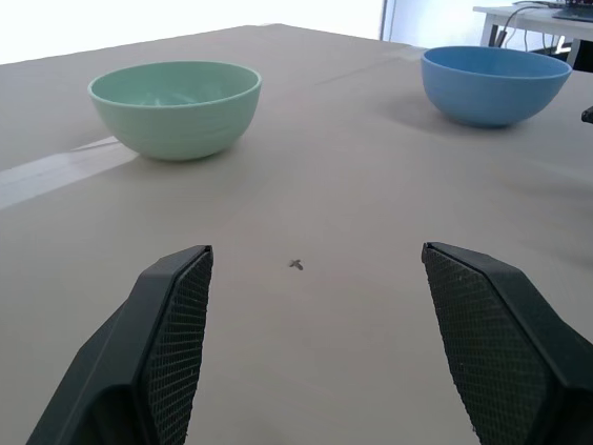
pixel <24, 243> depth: 0.247m
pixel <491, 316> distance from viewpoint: 0.073m
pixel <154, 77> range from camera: 0.395m
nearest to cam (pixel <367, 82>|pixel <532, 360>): Pixel <532, 360>
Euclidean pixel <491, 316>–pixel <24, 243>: 0.266m
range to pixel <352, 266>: 0.232m
